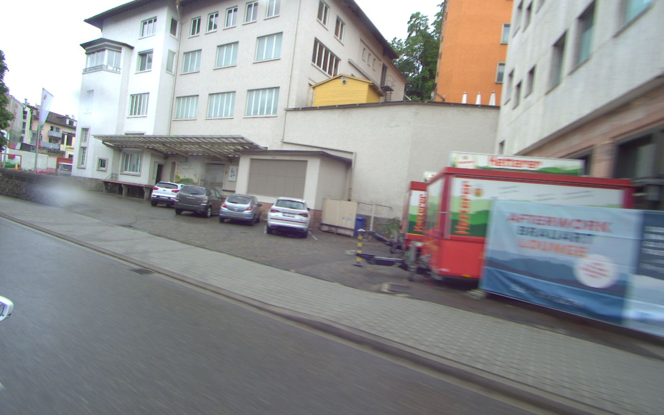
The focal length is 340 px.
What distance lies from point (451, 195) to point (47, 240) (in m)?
9.88

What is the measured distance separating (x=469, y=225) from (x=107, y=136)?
3758cm

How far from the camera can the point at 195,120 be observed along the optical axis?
3108cm

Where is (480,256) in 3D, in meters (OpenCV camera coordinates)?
(3.04, 0.79, 7.05)

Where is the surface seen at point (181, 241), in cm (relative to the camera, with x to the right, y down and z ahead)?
(-477, 76, 1072)

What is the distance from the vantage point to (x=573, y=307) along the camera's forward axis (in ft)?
19.0

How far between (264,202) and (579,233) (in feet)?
57.7

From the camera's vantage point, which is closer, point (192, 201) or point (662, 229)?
point (662, 229)

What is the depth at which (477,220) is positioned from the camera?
706cm

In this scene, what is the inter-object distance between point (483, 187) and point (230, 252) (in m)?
6.84

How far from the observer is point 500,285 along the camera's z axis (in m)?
6.69

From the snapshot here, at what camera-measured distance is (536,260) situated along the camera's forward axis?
629 cm

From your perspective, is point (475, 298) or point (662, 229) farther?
point (475, 298)

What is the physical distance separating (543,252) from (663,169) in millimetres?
2830

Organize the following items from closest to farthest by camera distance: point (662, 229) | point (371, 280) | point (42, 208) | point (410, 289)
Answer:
point (662, 229), point (410, 289), point (371, 280), point (42, 208)

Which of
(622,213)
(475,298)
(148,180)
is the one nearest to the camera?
(622,213)

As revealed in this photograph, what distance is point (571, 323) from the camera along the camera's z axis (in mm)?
5954

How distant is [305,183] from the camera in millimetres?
19585

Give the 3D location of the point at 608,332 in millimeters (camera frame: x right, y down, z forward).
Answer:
(4506, 1823, 5597)

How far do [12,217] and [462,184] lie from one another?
48.0 feet

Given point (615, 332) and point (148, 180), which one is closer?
point (615, 332)

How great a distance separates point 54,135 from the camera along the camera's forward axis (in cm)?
7931

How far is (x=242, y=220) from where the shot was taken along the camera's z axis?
16710mm
